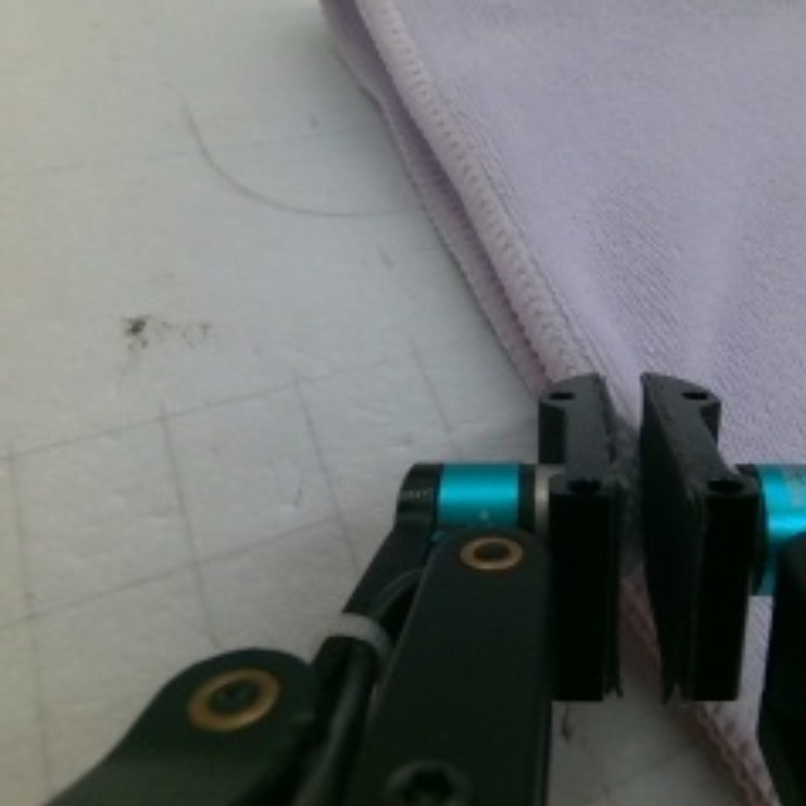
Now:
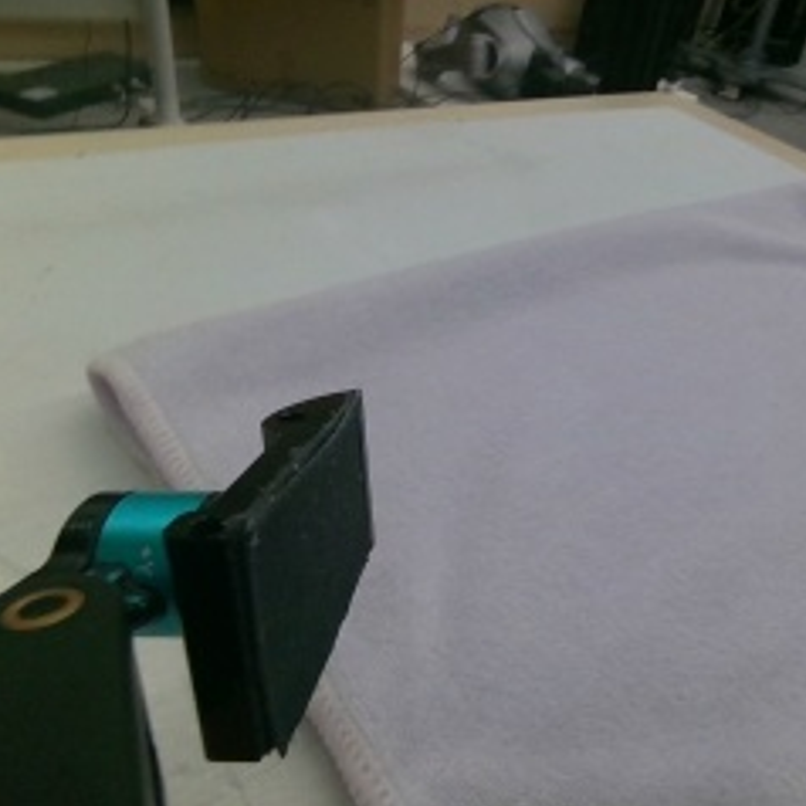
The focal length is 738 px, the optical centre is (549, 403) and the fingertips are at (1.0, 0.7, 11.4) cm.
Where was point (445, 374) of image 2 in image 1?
[735, 61]
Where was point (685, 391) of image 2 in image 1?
out of view
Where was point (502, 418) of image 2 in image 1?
[801, 128]
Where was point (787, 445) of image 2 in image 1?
out of view
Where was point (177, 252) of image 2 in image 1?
out of view
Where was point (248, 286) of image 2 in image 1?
out of view
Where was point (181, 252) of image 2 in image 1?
out of view
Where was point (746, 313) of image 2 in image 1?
out of view
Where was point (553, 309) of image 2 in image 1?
out of view
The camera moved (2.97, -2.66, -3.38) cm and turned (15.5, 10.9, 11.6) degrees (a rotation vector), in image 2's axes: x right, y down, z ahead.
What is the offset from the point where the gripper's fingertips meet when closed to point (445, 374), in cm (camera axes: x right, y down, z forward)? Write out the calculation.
Same point in image 1: (735, 61)
Lens distortion: small
With the camera's turn undone = (735, 61) rotated by (-15.5, -10.9, -11.6) degrees = (536, 272)
Shift in y = 272 - 374 = -102 px
Pixels from centre = 272 - 403 = -131 px
Depth = (focal length * move down - pixels from centre * move ahead) / shift = (738 * (-2.66) - (-131) * (-3.38)) / (-102) = (-1963.08 - 442.78) / (-102) = -2405.86 / (-102) = 23.6 cm
Right of the camera = (x - centre x) * depth / focal length = (445 - 549) * 23.6 / 738 = -3.3 cm
Down from the camera = (y - centre y) * depth / focal length = (374 - 403) * 23.6 / 738 = -0.9 cm
From the fingertips = (right, down, depth) - fingertips = (-3.3, -0.9, 23.6) - (1.0, 0.7, 11.4) = (-4.3, -1.6, 12.2) cm
Is that point where the fingertips would close? no
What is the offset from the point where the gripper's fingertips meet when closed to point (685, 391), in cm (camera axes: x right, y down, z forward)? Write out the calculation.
Same point in image 1: out of view, so can't triangulate
Depth by eye: about 26.3 cm
Right of the camera = (x - centre x) * depth / focal length = (685 - 549) * 26.3 / 738 = 4.8 cm
Down from the camera = (y - centre y) * depth / focal length = (391 - 403) * 26.3 / 738 = -0.4 cm
From the fingertips = (right, down, depth) - fingertips = (4.8, -0.4, 26.3) - (1.0, 0.7, 11.4) = (3.8, -1.1, 14.9) cm
Is that point where the fingertips would close? no
